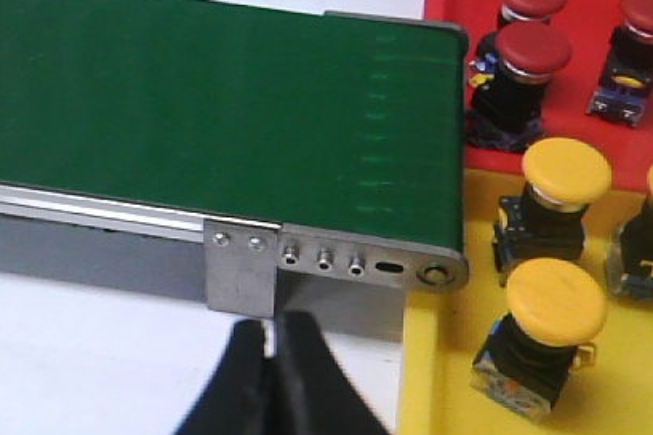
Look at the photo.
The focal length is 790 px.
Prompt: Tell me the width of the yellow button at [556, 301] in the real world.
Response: ~3.7 cm

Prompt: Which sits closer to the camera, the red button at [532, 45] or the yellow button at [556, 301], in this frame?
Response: The yellow button

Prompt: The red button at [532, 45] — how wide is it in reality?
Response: ~3.7 cm

